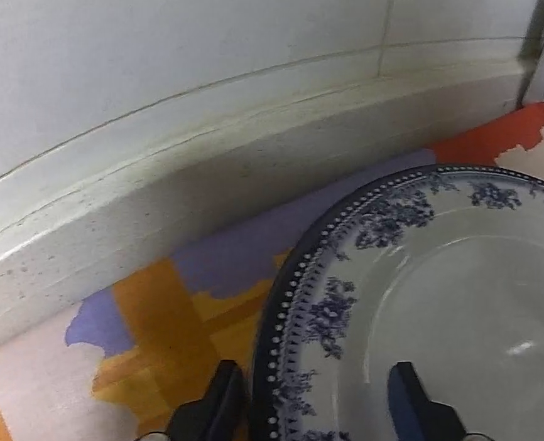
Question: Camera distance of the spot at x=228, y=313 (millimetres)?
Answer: Approximately 134mm.

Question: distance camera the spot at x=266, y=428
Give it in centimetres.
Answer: Approximately 10cm.

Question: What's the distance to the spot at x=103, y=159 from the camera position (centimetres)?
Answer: Approximately 13cm.

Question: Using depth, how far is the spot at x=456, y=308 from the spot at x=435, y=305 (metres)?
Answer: Approximately 0.01m.

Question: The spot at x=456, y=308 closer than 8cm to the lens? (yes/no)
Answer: No.

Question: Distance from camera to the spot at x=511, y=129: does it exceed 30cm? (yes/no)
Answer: No.

